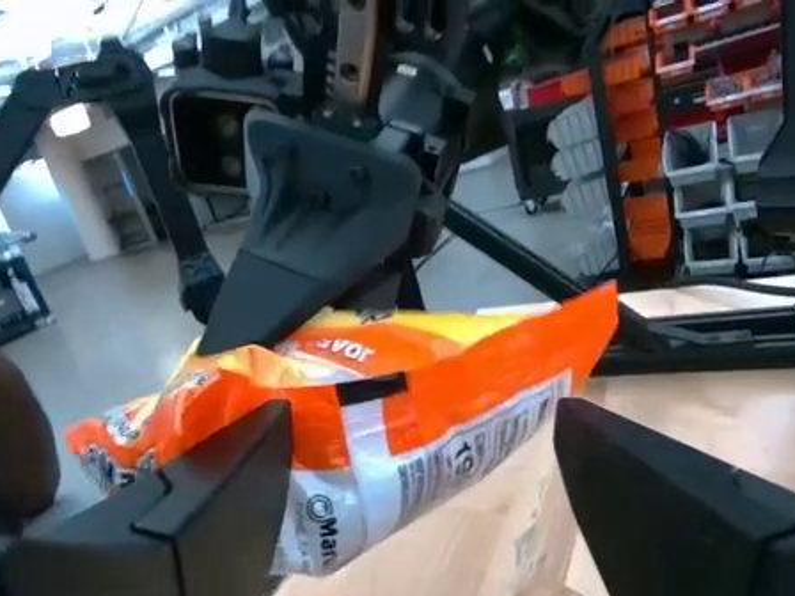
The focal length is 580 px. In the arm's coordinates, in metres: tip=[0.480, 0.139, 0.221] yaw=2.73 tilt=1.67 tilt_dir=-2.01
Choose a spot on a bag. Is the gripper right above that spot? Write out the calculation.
Bag: pixel (398, 415)
Going straight down, the gripper lands at: (426, 431)
Offset right in the picture ≈ -0.004 m
Offset up in the picture ≈ 0.001 m
Picture right, in the arm's axes = (cos(yaw), sin(yaw)) = (cos(2.73), sin(2.73)) = (-0.916, 0.400)
Picture up, in the arm's axes = (-sin(yaw), cos(yaw)) = (-0.400, -0.916)
Move = offset right * picture right + offset up * picture up = -0.004 * (-0.916, 0.400) + 0.001 * (-0.400, -0.916) = (0.003, -0.003) m
New position = tip + move = (0.480, 0.139) + (0.003, -0.003) = (0.483, 0.136) m
Length of the move = sqrt(0.003^2 + (-0.003)^2) = 0.004 m
Lined up (within 0.02 m)? 0.004 < 0.02, so yes
